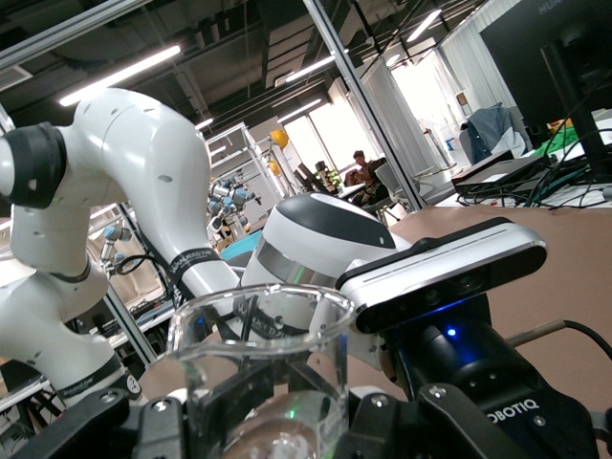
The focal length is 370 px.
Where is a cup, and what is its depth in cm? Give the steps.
Position in the image: (260, 349)
Endpoints: (185, 371), (346, 371)
Apparent size = 346 - 185 = 161 px
Physical size ~ 4.6 cm
Depth = focal length * physical size / apparent size = 370 * 4.6 / 161 = 10.6 cm
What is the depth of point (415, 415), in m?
0.10
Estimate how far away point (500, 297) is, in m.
0.60
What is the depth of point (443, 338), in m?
0.22
